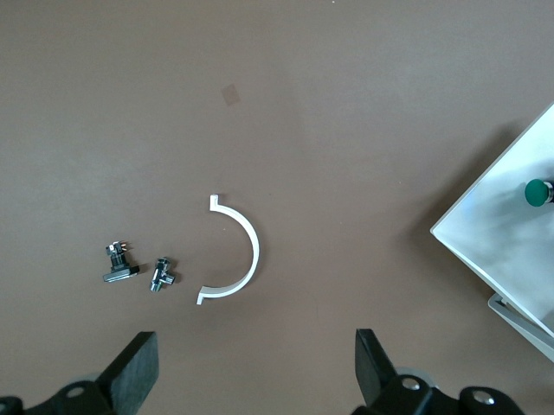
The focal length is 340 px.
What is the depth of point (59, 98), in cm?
54.8
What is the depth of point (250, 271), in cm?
57.4
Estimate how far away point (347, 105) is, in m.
0.536
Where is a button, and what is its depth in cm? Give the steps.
Position in the image: (538, 193)
Endpoints: (539, 179), (539, 206)
Span in the image = 206 - 179 = 27 px
Real span ≈ 4.0 cm
Depth = focal length · real span / span in the image = 340 · 4.0 / 27 = 50.4 cm
